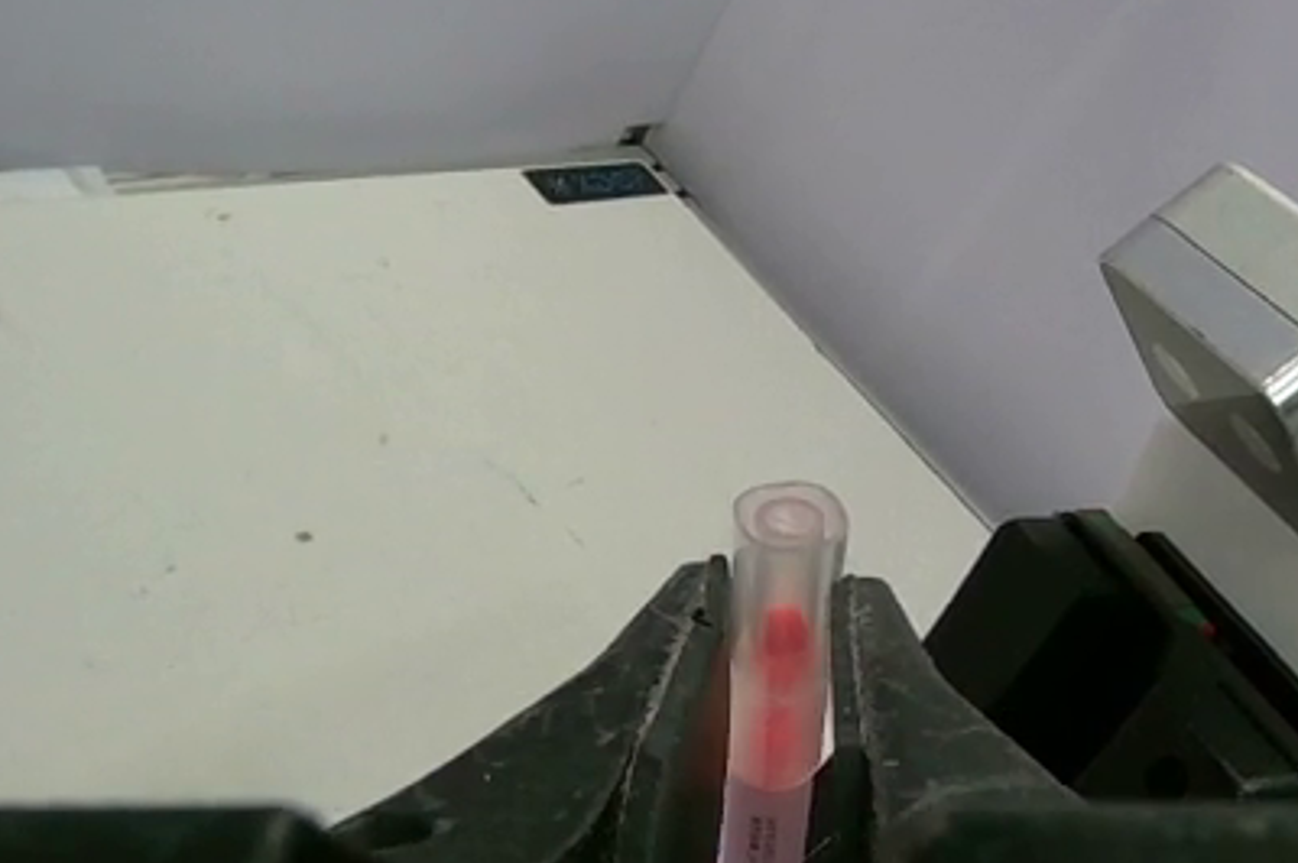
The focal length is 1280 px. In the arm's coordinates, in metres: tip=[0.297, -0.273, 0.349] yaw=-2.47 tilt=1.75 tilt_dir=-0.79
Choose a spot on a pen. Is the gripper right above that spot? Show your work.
Pen: at (767, 741)
Going straight down, the gripper lands at: (783, 603)
Gap right in the image ~ 0.005 m
Gap up in the image ~ -0.008 m
Image right, in the arm's axes = (cos(yaw), sin(yaw)) = (cos(-2.47), sin(-2.47)) = (-0.783, -0.622)
Image up, in the arm's axes = (-sin(yaw), cos(yaw)) = (0.622, -0.783)
Move = gap right * image right + gap up * image up = 0.005 * (-0.783, -0.622) + (-0.008) * (0.622, -0.783) = (-0.009, 0.003) m
New position = tip + move = (0.297, -0.273) + (-0.009, 0.003) = (0.288, -0.270) m
Distance to move = sqrt((-0.009)**2 + 0.003**2) = 0.009 m
Lined up (within 0.02 m)? 0.009 < 0.02, so yes
